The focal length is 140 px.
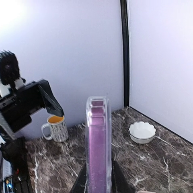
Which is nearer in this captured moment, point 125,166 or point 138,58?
point 125,166

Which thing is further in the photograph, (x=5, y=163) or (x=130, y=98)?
(x=130, y=98)

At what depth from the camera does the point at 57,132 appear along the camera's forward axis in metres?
0.629

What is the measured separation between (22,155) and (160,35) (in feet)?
2.960

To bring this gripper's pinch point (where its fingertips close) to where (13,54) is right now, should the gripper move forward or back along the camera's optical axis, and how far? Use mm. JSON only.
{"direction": "forward", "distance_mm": 89}

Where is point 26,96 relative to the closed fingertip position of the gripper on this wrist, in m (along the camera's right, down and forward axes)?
(-0.133, -0.052, 0.139)

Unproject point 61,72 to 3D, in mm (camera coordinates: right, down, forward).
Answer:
(-180, -127, 700)

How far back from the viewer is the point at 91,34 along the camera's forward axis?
2.318 ft

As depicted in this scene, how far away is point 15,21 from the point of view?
1.624 feet

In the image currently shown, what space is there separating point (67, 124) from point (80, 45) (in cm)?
46.6

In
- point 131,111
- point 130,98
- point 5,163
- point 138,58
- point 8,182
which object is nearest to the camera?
point 8,182

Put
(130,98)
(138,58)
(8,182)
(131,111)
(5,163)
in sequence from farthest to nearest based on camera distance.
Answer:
(130,98) → (131,111) → (138,58) → (5,163) → (8,182)

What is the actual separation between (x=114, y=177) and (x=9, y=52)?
0.708 ft

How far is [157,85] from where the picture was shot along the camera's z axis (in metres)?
0.713

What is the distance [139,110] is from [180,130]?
32.8 cm

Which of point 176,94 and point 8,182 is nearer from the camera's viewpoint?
point 8,182

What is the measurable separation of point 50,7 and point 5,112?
0.572 meters

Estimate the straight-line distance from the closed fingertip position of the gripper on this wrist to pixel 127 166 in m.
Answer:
0.479

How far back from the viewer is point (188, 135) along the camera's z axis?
0.583 meters

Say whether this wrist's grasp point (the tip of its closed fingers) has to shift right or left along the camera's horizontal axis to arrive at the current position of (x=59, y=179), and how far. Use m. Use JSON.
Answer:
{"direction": "left", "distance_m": 0.147}

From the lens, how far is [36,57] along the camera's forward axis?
608mm

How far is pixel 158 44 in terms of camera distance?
0.630 m

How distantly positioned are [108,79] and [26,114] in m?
0.670

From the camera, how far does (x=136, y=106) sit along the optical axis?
3.036ft

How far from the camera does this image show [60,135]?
64.0 cm

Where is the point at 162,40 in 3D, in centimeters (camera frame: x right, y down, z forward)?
(32.9, -28.3, 60.1)

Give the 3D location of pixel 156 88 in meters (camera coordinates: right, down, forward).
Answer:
(0.337, -0.047, 0.724)
